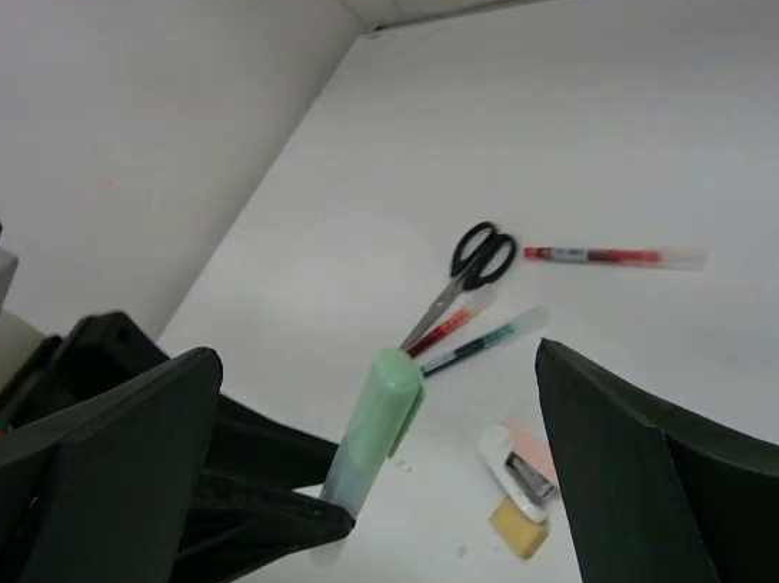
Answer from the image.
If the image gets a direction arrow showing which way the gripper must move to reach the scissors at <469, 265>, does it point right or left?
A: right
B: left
A
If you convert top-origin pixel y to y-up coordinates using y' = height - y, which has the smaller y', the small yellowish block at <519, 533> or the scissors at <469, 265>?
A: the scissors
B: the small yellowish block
B
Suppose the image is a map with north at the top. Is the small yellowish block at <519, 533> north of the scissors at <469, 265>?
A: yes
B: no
B
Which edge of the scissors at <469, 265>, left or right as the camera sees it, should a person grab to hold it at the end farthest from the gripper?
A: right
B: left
A
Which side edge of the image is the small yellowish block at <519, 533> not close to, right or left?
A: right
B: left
B
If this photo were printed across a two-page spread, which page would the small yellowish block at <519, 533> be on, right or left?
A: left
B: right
B
